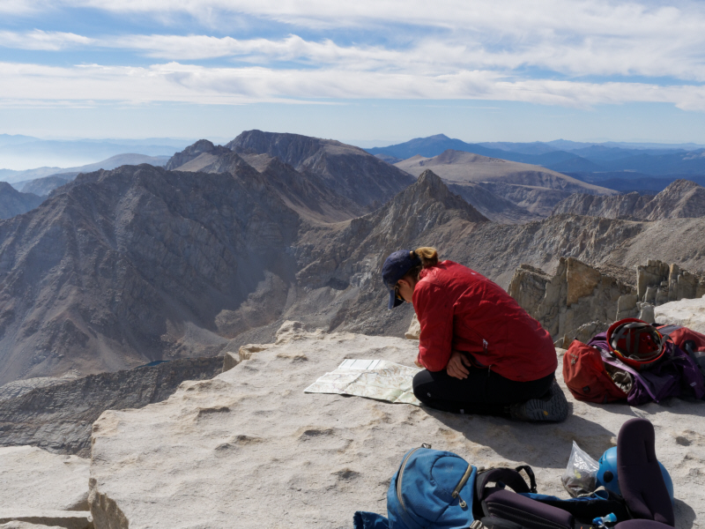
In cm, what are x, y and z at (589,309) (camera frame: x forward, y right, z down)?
(1930, 938, 180)

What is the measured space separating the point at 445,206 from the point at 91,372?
138ft

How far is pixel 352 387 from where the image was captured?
5309 millimetres

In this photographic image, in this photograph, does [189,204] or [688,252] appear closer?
[688,252]

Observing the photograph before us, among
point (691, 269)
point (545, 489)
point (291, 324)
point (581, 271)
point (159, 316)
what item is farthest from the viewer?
point (159, 316)

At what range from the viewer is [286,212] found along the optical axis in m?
73.4

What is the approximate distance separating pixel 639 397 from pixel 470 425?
176cm

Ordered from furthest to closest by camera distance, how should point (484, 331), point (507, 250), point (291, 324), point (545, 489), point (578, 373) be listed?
point (507, 250) > point (291, 324) > point (578, 373) > point (484, 331) > point (545, 489)

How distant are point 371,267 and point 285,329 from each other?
4631 centimetres

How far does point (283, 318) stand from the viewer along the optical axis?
5928cm

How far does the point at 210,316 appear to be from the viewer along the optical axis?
206 feet

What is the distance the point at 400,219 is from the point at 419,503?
182 feet

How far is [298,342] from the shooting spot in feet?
24.5

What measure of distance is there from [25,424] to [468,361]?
34460 millimetres

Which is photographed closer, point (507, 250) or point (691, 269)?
point (691, 269)

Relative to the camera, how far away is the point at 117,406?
31016mm

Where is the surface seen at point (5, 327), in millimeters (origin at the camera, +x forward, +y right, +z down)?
(56906, -40531, 7365)

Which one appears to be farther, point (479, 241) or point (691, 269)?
point (479, 241)

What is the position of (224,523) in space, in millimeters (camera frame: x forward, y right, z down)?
(3078, -811, 1635)

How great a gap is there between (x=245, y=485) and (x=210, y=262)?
218ft

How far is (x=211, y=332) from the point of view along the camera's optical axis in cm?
6022

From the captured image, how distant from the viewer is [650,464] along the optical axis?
302 centimetres

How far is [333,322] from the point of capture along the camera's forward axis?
170ft
